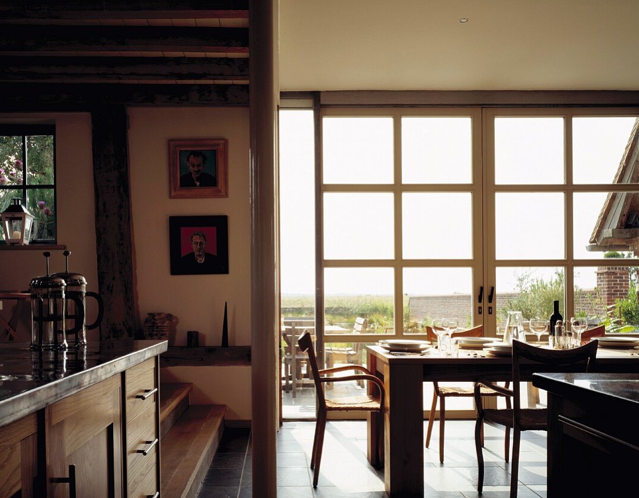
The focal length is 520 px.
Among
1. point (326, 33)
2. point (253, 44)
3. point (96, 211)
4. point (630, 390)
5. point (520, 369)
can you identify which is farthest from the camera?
point (96, 211)

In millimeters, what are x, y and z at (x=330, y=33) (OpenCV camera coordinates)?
(78, -1512, 3669)

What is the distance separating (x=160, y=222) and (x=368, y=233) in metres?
1.88

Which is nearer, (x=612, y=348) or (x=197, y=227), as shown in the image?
(x=612, y=348)

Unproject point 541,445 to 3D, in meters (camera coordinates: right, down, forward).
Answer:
(1.68, 1.49, 3.94)

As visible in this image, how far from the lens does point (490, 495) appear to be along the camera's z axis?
299 centimetres

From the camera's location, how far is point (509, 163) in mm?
4959

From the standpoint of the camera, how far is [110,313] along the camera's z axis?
4328 mm

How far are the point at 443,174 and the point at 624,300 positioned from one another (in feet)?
6.86

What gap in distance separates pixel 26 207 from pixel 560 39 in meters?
4.55

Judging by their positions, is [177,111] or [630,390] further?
[177,111]

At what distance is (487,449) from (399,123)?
2909mm

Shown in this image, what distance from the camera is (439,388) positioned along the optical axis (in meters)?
3.73

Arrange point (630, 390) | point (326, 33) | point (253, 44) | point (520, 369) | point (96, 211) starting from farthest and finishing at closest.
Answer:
point (96, 211) → point (326, 33) → point (520, 369) → point (253, 44) → point (630, 390)

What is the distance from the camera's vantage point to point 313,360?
3271 millimetres

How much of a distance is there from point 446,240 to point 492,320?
85 cm

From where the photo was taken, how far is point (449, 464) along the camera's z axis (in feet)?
11.5

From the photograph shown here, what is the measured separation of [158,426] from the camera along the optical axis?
2169mm

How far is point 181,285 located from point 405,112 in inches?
102

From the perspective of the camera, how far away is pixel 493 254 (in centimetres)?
489

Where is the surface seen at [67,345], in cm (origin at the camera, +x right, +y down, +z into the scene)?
(-87, 33, 180)

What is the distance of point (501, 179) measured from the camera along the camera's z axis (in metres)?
4.93
